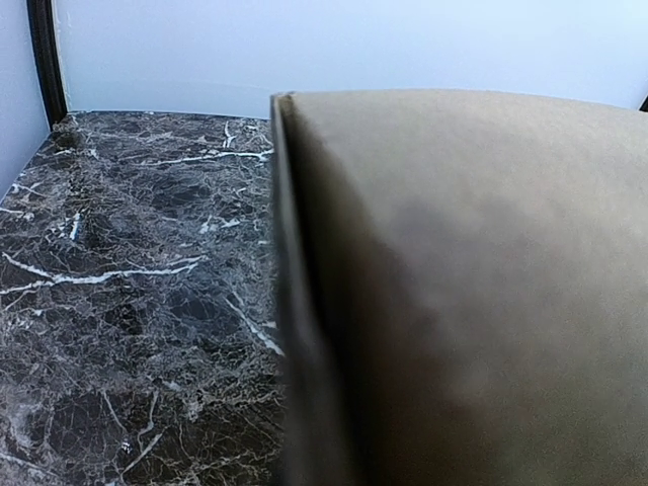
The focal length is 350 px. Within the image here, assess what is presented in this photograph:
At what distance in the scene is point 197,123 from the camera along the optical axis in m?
0.477

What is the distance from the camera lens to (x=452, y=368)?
4.24 inches

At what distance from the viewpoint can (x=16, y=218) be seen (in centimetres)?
29.8

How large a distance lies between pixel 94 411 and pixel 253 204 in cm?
26.8

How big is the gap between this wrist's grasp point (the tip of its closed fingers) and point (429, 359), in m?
0.043

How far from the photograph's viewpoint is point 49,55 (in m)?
0.382

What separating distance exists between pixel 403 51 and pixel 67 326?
0.561 metres

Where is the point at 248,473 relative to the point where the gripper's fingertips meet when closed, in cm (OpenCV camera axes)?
(-1.7, -0.4, -2.9)

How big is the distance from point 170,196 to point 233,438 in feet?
0.870

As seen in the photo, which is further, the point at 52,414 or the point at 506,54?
the point at 506,54

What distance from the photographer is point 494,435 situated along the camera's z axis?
0.093 m

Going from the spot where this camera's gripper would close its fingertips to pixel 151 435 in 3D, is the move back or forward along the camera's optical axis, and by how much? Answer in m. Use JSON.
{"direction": "forward", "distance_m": 0.118}

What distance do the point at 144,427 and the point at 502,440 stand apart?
23.6cm

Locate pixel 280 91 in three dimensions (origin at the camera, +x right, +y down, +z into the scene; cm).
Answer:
(-5.4, -24.1, 51.1)

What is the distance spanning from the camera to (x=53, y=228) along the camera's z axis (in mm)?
303

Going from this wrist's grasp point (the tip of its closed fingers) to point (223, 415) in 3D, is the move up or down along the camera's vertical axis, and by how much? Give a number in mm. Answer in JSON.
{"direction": "down", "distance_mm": 75}

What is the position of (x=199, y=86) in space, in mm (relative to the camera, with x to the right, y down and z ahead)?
(-181, -248, 488)

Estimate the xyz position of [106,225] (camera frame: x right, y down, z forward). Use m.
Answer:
(-0.221, -0.020, 0.323)

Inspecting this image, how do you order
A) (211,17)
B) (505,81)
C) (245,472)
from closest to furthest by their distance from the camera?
(245,472), (211,17), (505,81)

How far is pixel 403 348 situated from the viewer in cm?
11.4

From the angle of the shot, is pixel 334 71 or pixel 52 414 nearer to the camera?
pixel 52 414

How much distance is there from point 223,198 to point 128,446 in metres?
0.273

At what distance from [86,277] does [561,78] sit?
801 mm

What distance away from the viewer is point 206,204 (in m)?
0.372

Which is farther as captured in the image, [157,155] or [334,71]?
[334,71]

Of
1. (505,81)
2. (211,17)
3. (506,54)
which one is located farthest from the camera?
(505,81)

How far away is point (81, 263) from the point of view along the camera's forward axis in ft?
0.942
